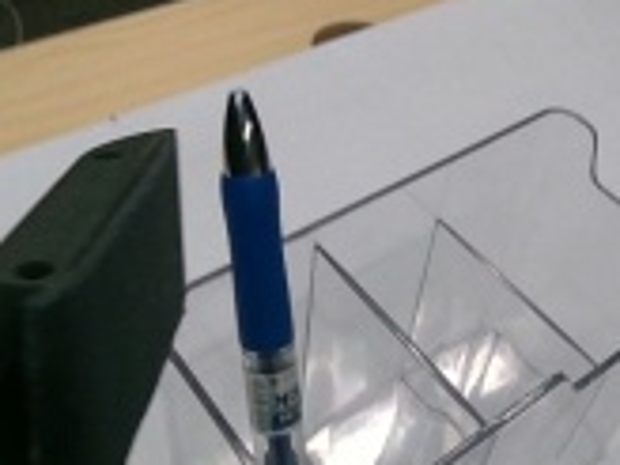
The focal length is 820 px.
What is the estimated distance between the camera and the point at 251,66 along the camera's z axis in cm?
42.9

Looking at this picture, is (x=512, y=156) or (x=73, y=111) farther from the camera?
(x=73, y=111)

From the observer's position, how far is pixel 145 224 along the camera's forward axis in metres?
0.09

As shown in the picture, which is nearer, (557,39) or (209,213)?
(209,213)

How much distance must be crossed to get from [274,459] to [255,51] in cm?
29.5

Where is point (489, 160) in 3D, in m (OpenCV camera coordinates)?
(0.048, -0.019, 0.216)

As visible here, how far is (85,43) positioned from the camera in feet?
1.43

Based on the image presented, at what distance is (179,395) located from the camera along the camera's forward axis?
0.561ft

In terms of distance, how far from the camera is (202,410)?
0.16 m

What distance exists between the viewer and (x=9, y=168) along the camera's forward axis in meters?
0.34

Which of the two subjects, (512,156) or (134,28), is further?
(134,28)

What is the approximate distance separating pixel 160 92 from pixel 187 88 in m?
0.01

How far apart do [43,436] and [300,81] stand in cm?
32.0

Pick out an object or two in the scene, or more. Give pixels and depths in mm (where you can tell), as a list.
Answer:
- pen (258,281): 169 mm
- holder (478,368)

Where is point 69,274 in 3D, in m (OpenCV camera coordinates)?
(-0.022, 0.004, 0.077)

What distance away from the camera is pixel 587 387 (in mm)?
182

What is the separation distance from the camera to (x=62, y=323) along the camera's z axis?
0.08m

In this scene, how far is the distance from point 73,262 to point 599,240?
0.18 m
